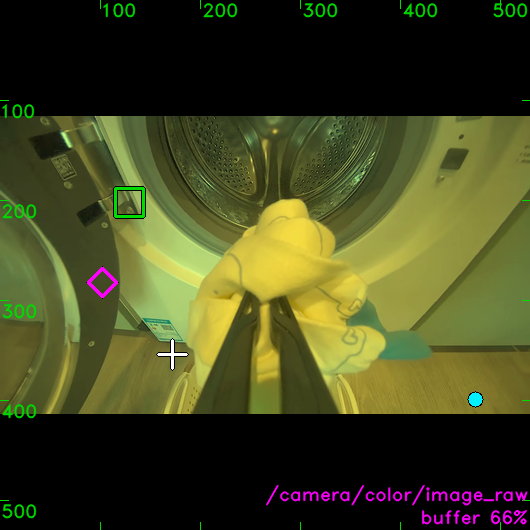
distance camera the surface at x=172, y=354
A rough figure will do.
0.55 m
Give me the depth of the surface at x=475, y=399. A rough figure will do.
0.45 m
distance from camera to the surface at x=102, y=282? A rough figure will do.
0.25 m
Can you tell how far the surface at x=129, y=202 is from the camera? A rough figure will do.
0.27 m
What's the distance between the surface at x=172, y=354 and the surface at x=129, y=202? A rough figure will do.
0.44 m
